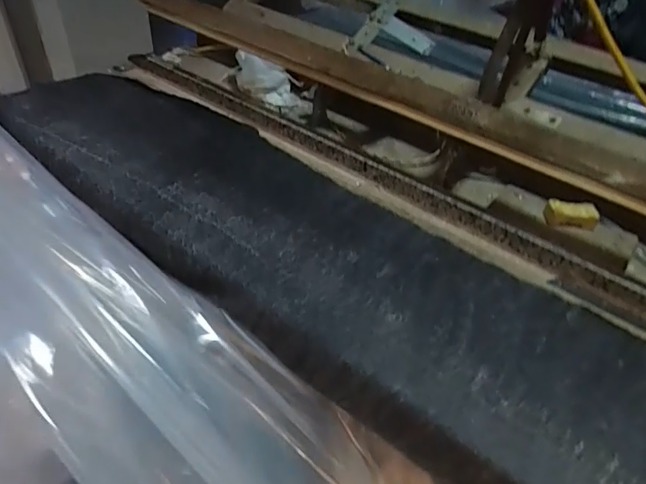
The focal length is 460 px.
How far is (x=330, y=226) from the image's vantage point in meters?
0.489

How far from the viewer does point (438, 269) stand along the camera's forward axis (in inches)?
17.97

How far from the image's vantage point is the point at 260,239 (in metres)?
0.467

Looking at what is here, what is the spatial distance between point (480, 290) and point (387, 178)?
17.5 centimetres

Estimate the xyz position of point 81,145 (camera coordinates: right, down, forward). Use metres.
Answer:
(-0.293, -0.117, 0.560)

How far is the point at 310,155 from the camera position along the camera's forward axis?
0.578m

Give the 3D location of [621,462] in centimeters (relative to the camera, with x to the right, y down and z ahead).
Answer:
(21.0, 15.5, 32.4)

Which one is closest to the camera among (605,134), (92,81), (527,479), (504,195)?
(527,479)

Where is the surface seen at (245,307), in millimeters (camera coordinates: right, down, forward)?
(-70, 59, 418)

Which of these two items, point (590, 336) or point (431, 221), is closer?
point (590, 336)

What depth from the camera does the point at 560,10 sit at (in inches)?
38.73

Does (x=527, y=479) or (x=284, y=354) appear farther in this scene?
(x=284, y=354)

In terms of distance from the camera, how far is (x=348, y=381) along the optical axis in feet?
1.226

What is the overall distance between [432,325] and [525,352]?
0.257 ft

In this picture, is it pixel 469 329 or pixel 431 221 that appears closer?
pixel 469 329

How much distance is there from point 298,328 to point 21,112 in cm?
46.7

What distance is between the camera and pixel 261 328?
0.413 metres

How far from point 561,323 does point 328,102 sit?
384mm

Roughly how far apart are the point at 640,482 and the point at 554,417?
6.2 centimetres

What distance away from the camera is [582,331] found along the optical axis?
411 mm

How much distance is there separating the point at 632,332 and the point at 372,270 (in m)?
0.238

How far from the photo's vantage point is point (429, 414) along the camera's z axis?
342mm

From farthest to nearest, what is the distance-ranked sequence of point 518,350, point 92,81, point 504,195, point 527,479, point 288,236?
point 92,81
point 504,195
point 288,236
point 518,350
point 527,479
